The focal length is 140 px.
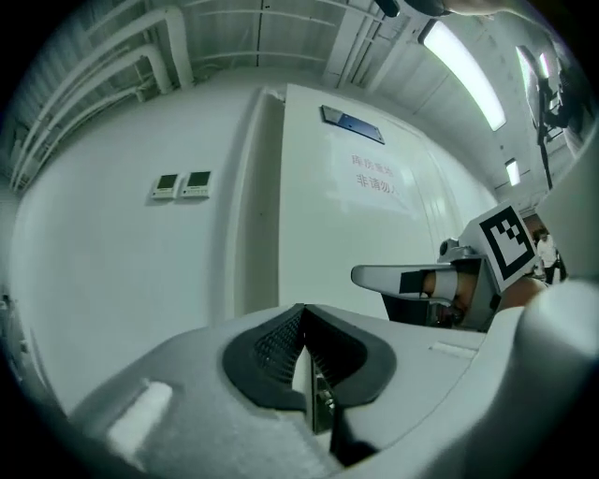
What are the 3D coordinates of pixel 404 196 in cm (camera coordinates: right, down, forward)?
(36.2, -13.8, 42.4)

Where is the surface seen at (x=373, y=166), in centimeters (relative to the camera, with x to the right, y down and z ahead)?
(23.7, -23.1, 40.9)

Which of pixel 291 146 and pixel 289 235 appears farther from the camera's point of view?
pixel 291 146

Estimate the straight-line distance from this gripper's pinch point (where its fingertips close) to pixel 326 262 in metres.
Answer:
0.177

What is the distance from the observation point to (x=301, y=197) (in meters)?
0.302

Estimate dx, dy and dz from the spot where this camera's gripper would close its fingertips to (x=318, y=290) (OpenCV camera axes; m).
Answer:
(0.024, 0.054, 0.154)

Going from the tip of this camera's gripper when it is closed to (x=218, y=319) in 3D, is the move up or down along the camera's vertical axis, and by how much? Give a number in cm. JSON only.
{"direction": "down", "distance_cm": 13.4}

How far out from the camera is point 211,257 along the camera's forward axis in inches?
11.60

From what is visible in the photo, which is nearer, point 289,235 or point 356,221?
point 289,235

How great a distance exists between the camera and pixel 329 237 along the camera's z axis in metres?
0.299

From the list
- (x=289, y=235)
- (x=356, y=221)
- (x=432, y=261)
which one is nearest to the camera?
(x=289, y=235)

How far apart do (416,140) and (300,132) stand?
0.845 metres

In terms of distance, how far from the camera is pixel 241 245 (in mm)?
301

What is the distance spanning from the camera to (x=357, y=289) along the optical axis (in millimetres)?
288

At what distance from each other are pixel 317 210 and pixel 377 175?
270 millimetres

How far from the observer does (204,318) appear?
257mm

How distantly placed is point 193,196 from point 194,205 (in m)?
0.024

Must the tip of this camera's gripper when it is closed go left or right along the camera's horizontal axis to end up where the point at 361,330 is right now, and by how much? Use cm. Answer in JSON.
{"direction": "right", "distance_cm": 2.4}

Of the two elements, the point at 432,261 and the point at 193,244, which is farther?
the point at 432,261

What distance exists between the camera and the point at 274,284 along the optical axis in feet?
0.858

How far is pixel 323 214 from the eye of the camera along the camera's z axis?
30.7 cm

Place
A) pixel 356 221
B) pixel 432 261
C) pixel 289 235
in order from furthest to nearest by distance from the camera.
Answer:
1. pixel 432 261
2. pixel 356 221
3. pixel 289 235

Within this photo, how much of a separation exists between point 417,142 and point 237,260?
113.7 cm

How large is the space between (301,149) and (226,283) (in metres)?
0.378

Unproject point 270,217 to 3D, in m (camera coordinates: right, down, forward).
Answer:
(-0.077, -0.044, 0.333)

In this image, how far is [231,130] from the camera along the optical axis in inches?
15.34

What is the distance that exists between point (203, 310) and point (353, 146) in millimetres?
627
